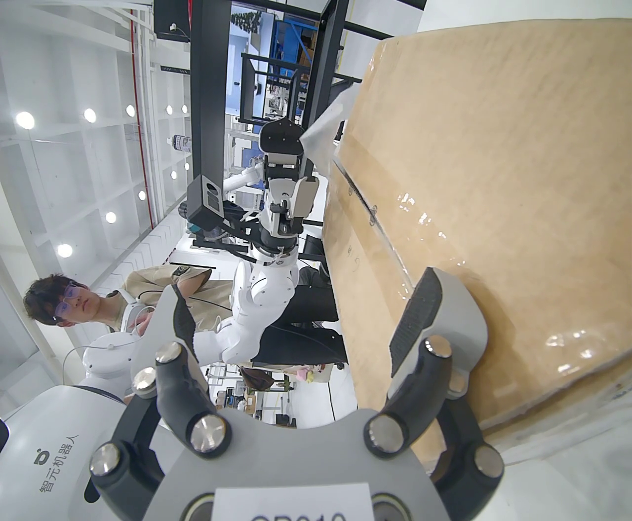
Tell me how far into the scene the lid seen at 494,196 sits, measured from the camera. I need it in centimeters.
About 9.2 cm.
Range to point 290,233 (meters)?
About 0.323 m.
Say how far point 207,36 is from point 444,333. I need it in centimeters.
About 82.1 cm.
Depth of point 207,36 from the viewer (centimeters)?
About 56.6 cm.
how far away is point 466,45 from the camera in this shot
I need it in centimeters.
About 11.2 cm.
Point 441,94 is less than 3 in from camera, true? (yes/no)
No.
